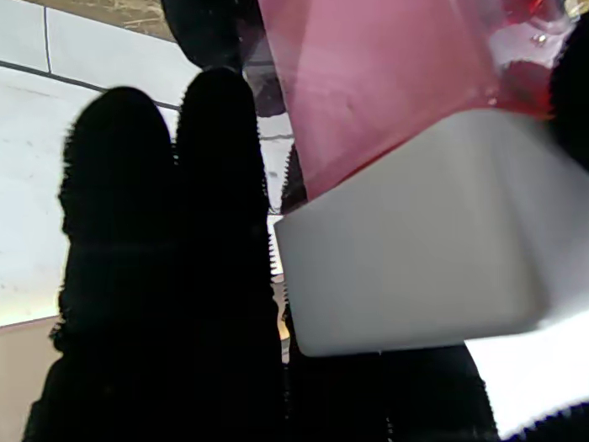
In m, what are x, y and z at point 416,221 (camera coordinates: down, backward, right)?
(0.000, -0.078, 0.021)

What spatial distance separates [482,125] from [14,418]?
1.952ft

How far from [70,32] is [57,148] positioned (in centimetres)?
19.3

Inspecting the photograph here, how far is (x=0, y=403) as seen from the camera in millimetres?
517

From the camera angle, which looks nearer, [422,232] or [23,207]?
[422,232]

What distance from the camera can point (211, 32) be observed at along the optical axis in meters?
0.123

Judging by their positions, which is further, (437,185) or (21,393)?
(21,393)

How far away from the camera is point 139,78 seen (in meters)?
0.784

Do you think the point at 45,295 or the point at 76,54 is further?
the point at 76,54

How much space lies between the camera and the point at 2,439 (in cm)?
51.0

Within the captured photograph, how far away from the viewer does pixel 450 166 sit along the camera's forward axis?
7.1 cm

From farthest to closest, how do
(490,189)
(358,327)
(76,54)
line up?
(76,54) > (358,327) > (490,189)

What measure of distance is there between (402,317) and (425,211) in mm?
20

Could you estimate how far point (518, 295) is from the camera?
6.4 centimetres

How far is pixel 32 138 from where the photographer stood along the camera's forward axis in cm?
62.1

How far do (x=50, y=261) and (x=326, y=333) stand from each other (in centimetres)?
58.4

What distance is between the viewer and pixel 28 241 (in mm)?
582

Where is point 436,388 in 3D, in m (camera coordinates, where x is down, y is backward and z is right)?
(0.037, -0.102, 0.032)

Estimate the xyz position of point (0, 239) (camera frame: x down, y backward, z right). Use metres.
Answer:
(0.019, -0.560, -0.331)

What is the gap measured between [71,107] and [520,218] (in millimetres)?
724

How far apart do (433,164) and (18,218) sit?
61.5 centimetres

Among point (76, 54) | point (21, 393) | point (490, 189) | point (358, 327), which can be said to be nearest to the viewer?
point (490, 189)

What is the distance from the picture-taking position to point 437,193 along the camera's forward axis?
73mm
